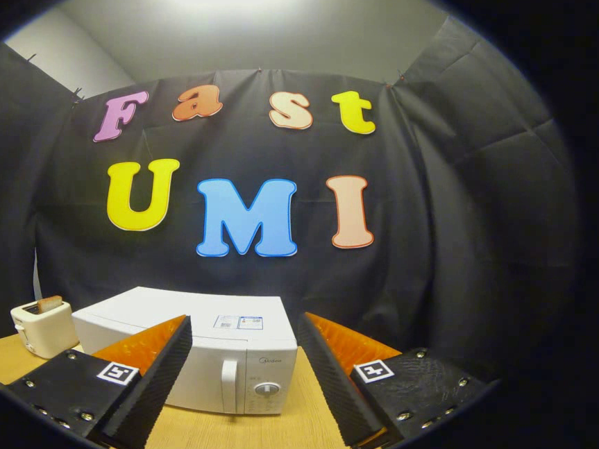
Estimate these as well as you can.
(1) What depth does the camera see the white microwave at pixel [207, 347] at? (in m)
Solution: roughly 0.246 m
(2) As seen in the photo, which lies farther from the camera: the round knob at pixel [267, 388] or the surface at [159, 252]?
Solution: the surface at [159, 252]
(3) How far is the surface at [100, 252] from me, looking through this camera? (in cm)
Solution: roughly 61.0 cm
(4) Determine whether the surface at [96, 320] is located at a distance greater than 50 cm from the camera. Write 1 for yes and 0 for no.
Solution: 0
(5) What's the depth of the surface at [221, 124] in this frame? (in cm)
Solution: roughly 76.9 cm
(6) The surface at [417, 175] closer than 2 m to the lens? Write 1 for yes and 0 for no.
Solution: 1
